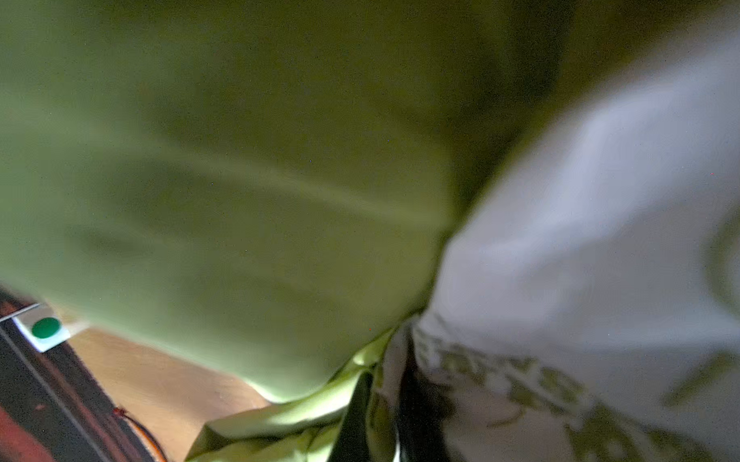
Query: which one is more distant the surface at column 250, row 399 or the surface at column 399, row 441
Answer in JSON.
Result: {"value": "surface at column 250, row 399"}
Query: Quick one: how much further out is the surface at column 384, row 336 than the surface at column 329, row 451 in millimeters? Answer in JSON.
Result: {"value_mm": 29}
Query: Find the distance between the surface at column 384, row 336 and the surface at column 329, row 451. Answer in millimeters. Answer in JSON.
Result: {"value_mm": 35}
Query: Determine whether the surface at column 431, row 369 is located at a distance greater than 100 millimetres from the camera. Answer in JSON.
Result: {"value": false}
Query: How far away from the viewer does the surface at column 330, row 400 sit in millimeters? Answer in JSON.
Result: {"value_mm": 103}
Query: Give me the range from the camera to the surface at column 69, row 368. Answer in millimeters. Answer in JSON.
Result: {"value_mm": 477}
